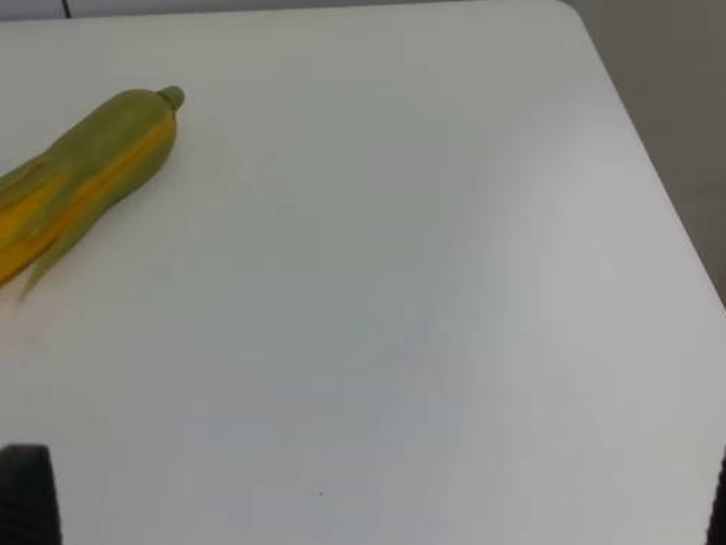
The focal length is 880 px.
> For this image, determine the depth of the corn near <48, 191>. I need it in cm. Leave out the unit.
48.8
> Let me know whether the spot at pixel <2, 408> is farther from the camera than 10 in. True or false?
true
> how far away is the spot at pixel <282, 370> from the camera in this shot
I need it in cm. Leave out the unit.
45.5
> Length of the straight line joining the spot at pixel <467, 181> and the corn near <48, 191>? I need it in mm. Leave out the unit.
251
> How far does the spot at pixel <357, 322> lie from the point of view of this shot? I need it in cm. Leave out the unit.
47.8
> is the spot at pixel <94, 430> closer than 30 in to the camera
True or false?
true
